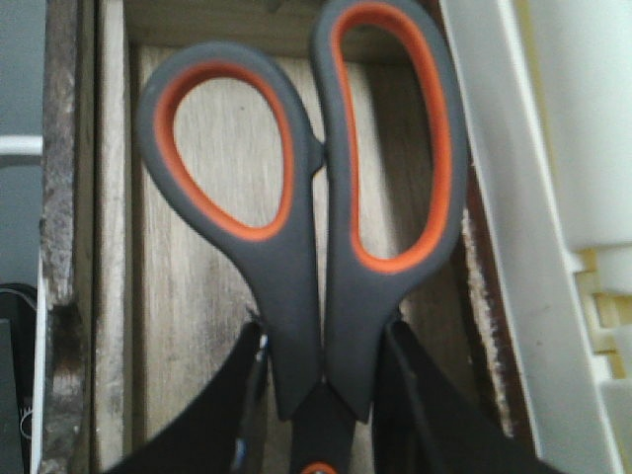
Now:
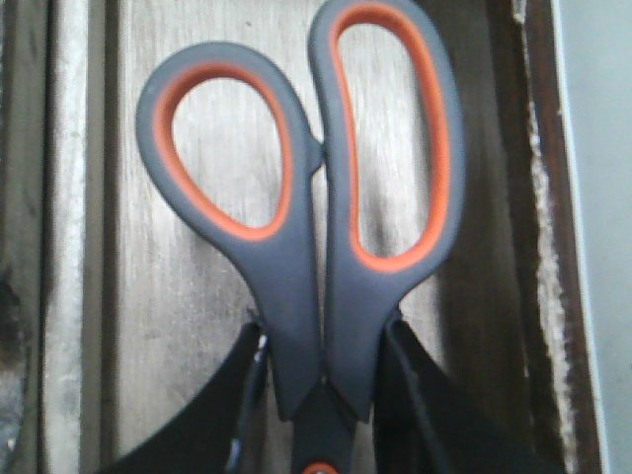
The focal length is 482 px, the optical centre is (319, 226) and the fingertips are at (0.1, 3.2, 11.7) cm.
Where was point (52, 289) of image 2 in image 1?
[101, 314]
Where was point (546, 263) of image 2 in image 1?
[473, 273]
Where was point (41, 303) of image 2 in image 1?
[93, 325]
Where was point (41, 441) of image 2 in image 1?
[93, 435]
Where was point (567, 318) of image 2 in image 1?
[492, 313]
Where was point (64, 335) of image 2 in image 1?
[110, 350]
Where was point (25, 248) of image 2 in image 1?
[85, 281]
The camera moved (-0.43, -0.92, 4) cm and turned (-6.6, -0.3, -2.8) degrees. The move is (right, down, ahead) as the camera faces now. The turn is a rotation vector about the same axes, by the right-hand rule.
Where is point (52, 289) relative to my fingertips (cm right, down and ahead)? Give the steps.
Match in image 1: (101, 314)
Lens distortion: small
Corrected for the turn = (101, 314) rotated by (6.6, 0.3, 2.8) degrees = (104, 247)
Shift in x = 104 - 52 = 52 px
Pixels from centre = 104 - 319 = -215 px
Depth = (focal length × move right - pixels from centre × move ahead) / shift = (482 × (-0.43) - (-215) × 4) / 52 = (-207.26 - (-860)) / 52 = 652.74 / 52 = 12.6 cm
Right of the camera = (x - centre x) × depth / focal length = (52 - 319) × 12.6 / 482 = -7.0 cm
Down from the camera = (y - centre y) × depth / focal length = (289 - 226) × 12.6 / 482 = 1.6 cm
Offset = (right, down, depth) - fingertips = (-7.0, 1.6, 12.6) - (0.1, 3.2, 11.7) = (-7.1, -1.6, 0.9) cm
Is that point where the fingertips would close? no
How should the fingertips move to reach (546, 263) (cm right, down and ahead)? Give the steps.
Match in image 1: (473, 273)
Lens distortion: small
Corrected for the turn = (473, 273) rotated by (6.6, 0.3, 2.8) degrees = (474, 225)
Shift in x = 474 - 546 = -72 px
Pixels from centre = 474 - 319 = 155 px
Depth = (focal length × move right - pixels from centre × move ahead) / shift = (482 × (-0.43) - 155 × 4) / (-72) = (-207.26 - 620) / (-72) = -827.26 / (-72) = 11.5 cm
Right of the camera = (x - centre x) × depth / focal length = (546 - 319) × 11.5 / 482 = 5.4 cm
Down from the camera = (y - centre y) × depth / focal length = (263 - 226) × 11.5 / 482 = 0.9 cm
Offset = (right, down, depth) - fingertips = (5.4, 0.9, 11.5) - (0.1, 3.2, 11.7) = (5.3, -2.3, -0.2) cm
Is that point where the fingertips would close? no
